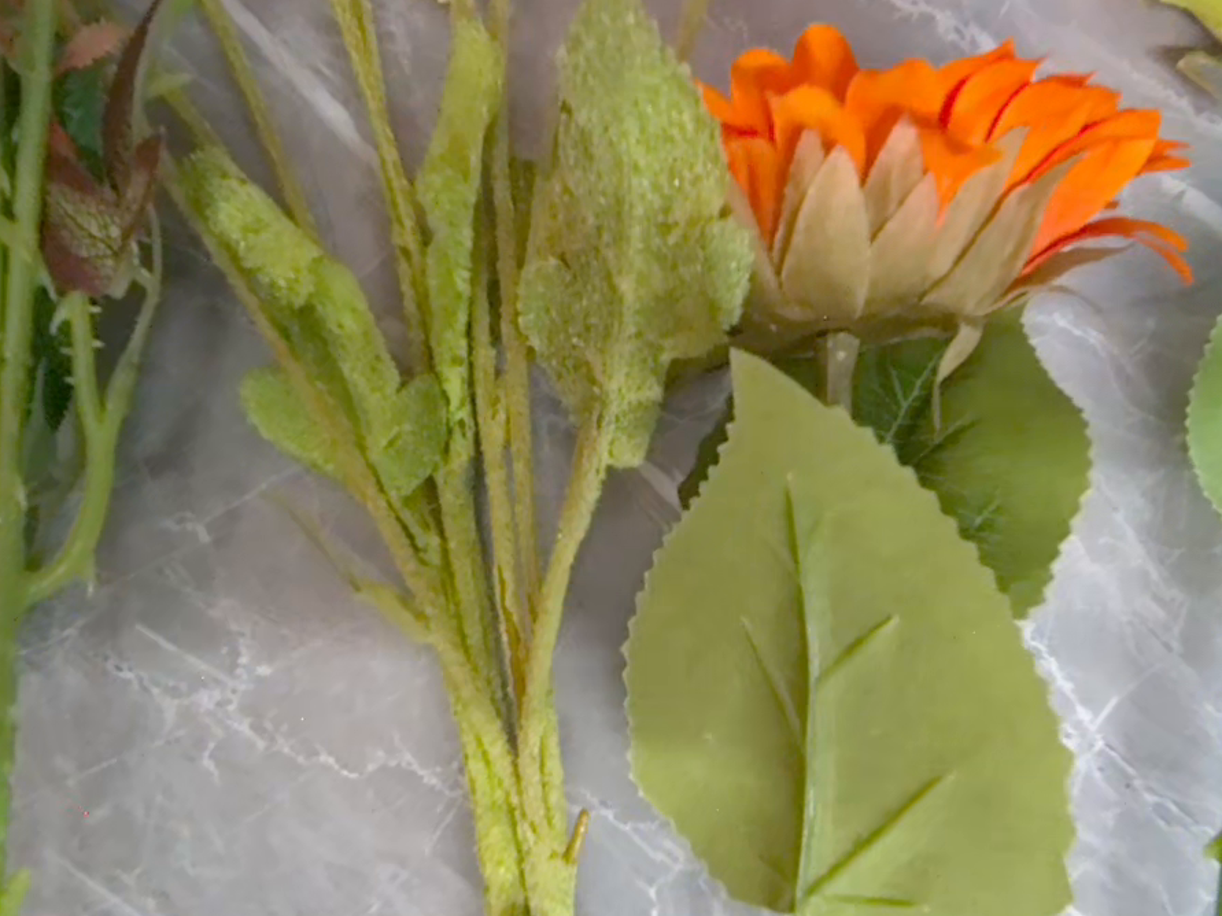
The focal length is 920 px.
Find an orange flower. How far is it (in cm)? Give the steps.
Pixel: (926, 184)
Edges: (938, 67), (966, 329)
Apparent size = √((966 - 938)² + (329 - 67)²) = 263 px
Actual size ≈ 3.9 cm
Depth = focal length × actual size / apparent size = 920 × 3.9 / 263 = 13.6 cm
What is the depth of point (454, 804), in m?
0.178
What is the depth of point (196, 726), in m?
0.177
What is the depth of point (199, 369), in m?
0.186
